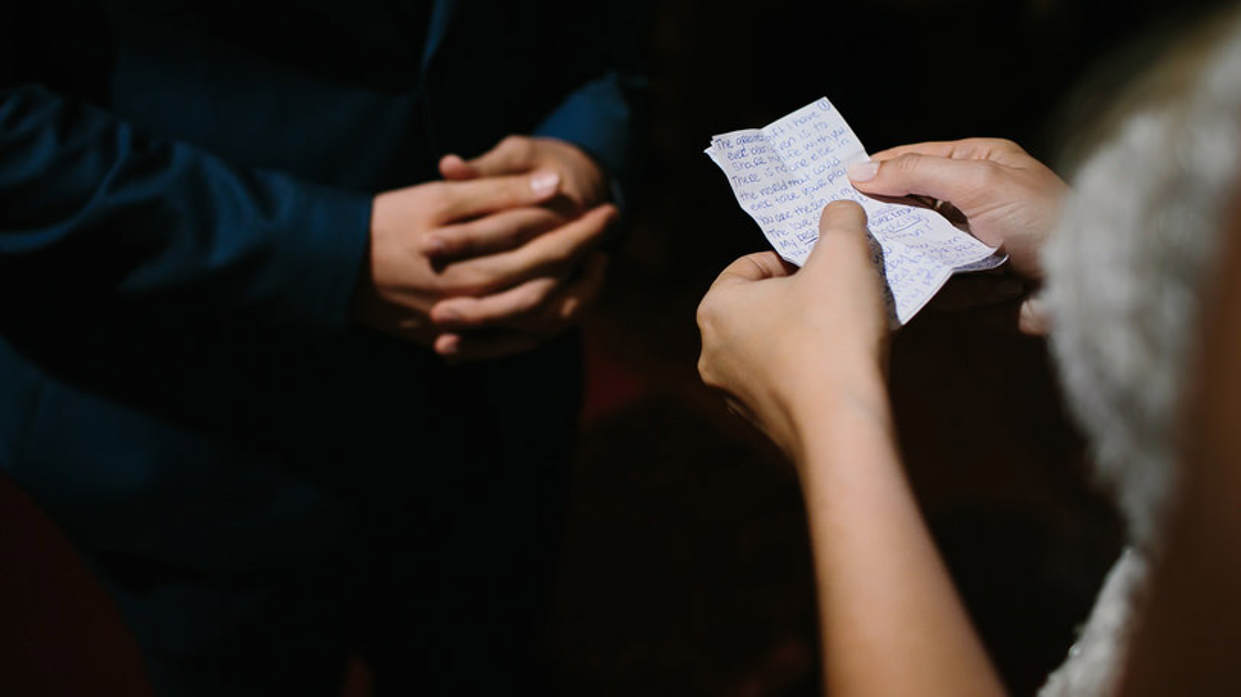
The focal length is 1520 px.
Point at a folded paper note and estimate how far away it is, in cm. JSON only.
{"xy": [816, 181], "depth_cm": 67.3}
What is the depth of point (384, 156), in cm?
87.6
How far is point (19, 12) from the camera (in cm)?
78.4
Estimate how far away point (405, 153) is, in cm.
88.5
